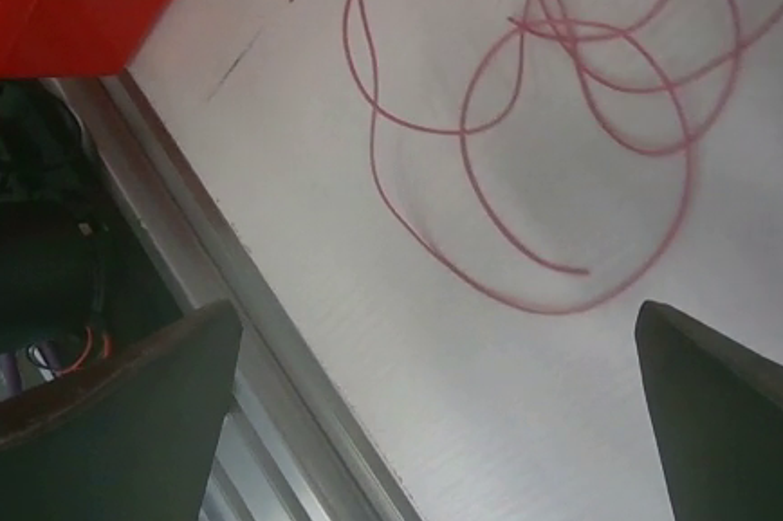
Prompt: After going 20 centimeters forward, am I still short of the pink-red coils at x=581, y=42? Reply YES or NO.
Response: NO

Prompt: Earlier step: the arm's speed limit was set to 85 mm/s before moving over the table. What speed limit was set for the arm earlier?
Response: The arm's speed limit was set to 85 mm/s.

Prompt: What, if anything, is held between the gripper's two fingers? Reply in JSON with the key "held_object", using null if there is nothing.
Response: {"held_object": null}

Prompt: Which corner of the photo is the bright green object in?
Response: It's red, in the top left.

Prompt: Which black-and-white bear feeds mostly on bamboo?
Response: The giant panda

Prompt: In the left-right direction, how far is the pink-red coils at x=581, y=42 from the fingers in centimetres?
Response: 4.0 to the right

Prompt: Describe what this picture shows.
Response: A gripper's two dark fingers are open above a pale, smooth surface with a loosely looped thin strand lying on it, beside a metal rail and a dark area on the left.

